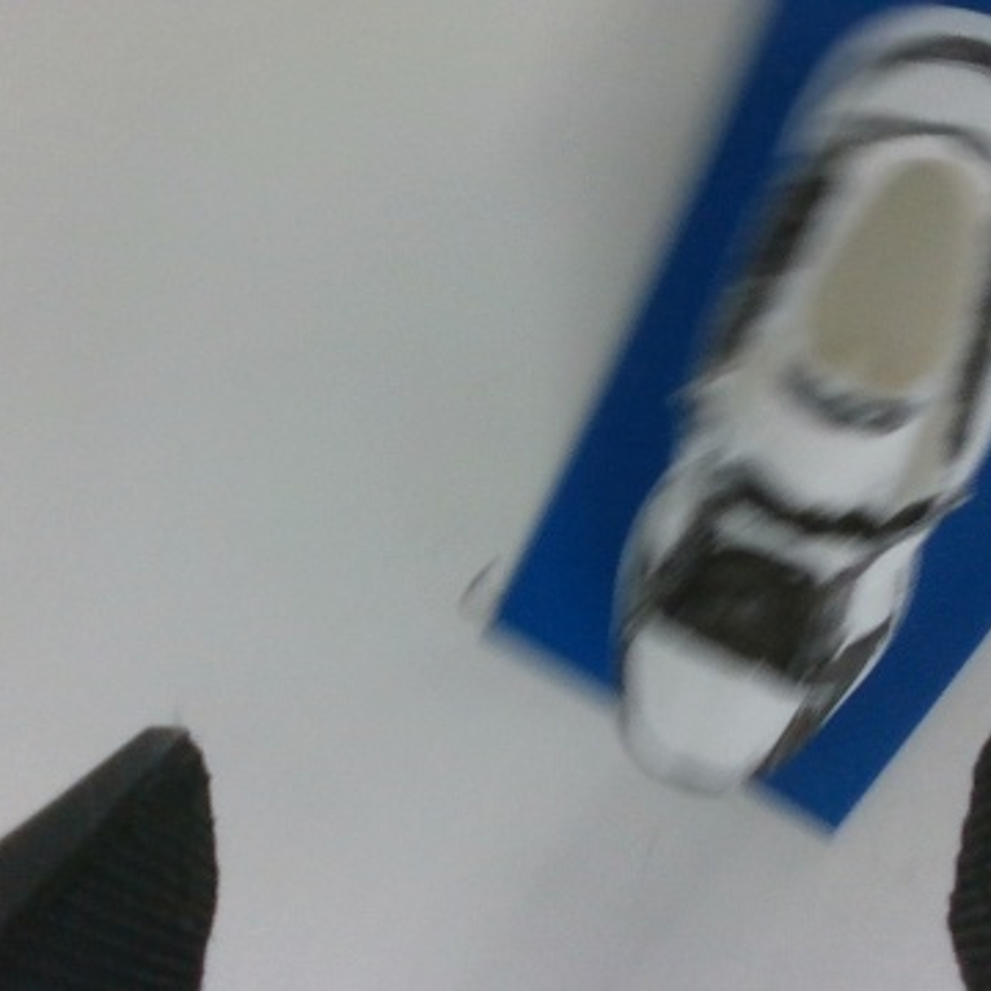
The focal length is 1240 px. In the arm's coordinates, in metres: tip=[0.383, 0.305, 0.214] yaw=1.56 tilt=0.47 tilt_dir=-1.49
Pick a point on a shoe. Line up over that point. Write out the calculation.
Shoe: pixel (772, 496)
Spot straight below the gripper: (881, 419)
Offset right in the picture ≈ -0.018 m
Offset up in the picture ≈ -0.018 m
Picture right, in the arm's axes = (cos(yaw), sin(yaw)) = (cos(1.56), sin(1.56)) = (0.011, 1.000)
Picture up, in the arm's axes = (-sin(yaw), cos(yaw)) = (-1.000, 0.011)
Move = offset right · picture right + offset up · picture up = -0.018 · (0.011, 1.000) + (-0.018) · (-1.000, 0.011) = (0.018, -0.018) m
New position = tip + move = (0.383, 0.305) + (0.018, -0.018) = (0.401, 0.287) m
Distance to move = √(0.018² + (-0.018)²) = 0.025 m
Lined up before the move (within 0.02 m)? 0.025 ≥ 0.02, so no
